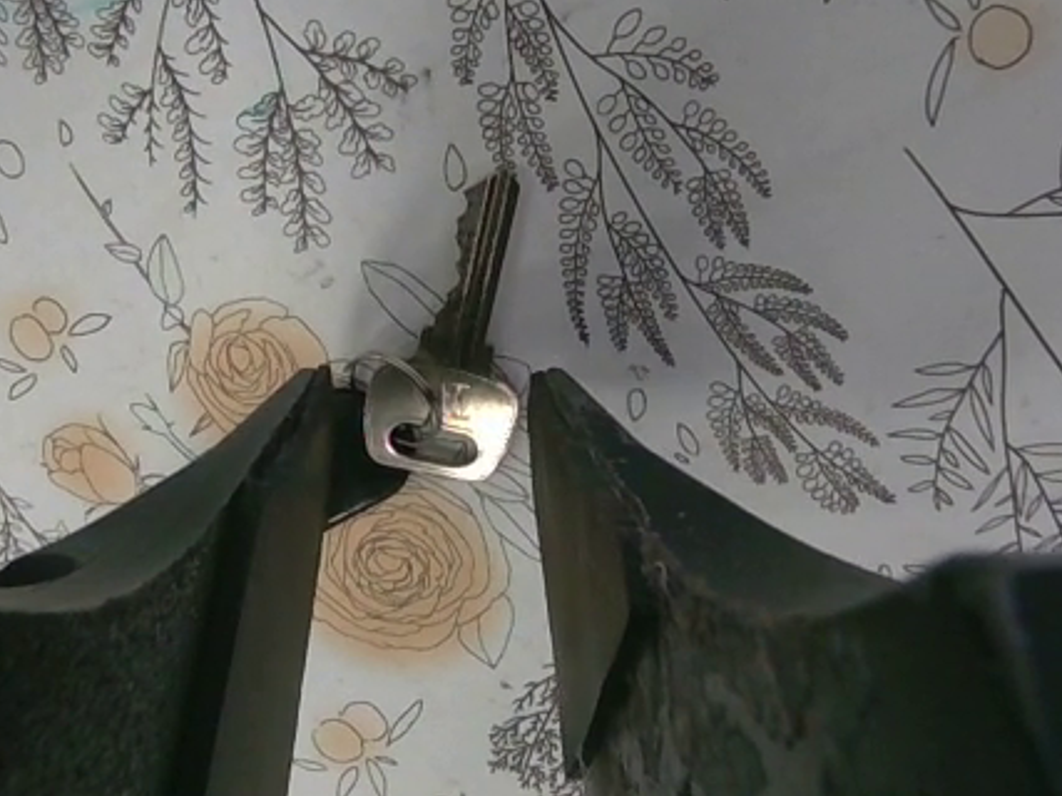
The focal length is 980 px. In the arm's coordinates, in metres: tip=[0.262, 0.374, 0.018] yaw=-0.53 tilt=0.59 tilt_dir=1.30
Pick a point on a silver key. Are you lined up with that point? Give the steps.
Silver key: at (436, 416)
Going straight down, the gripper lands at: (440, 368)
Error right in the picture ≈ -0.001 m
Error up in the picture ≈ -0.009 m
Picture right, in the arm's axes = (cos(yaw), sin(yaw)) = (cos(-0.53), sin(-0.53)) = (0.863, -0.506)
Picture up, in the arm's axes = (-sin(yaw), cos(yaw)) = (0.506, 0.863)
Move = error right × picture right + error up × picture up = -0.001 × (0.863, -0.506) + (-0.009) × (0.506, 0.863) = (-0.005, -0.007) m
New position = tip + move = (0.262, 0.374) + (-0.005, -0.007) = (0.257, 0.367) m
Length of the move = √((-0.005)² + (-0.007)²) = 0.009 m
Lined up (within 0.02 m)? 0.009 < 0.02, so yes
